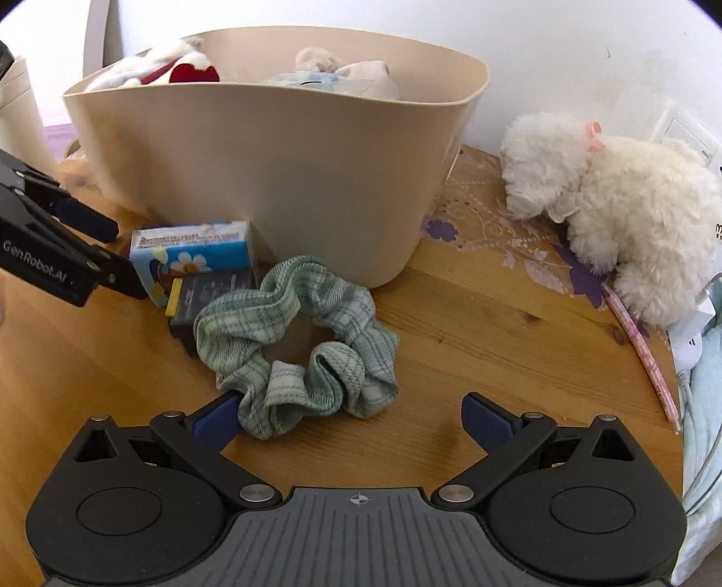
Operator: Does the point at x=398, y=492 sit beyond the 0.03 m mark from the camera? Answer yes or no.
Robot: yes
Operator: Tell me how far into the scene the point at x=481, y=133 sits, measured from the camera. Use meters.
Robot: That's 0.324 m.
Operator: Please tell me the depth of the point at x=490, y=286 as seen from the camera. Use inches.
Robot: Close to 8.6 in.
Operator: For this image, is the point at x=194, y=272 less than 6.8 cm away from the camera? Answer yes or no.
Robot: no
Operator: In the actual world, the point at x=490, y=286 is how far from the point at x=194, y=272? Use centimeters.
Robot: Around 18.1 cm.
